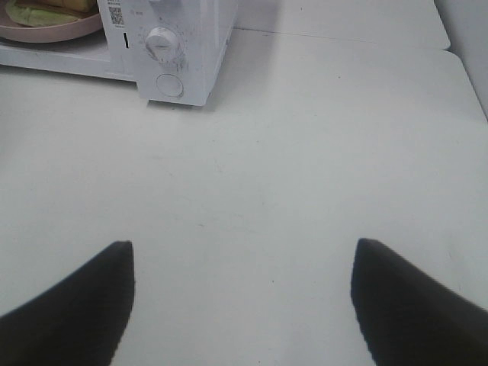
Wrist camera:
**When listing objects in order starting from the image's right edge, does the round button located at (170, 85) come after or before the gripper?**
After

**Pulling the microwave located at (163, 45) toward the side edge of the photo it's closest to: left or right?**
Left

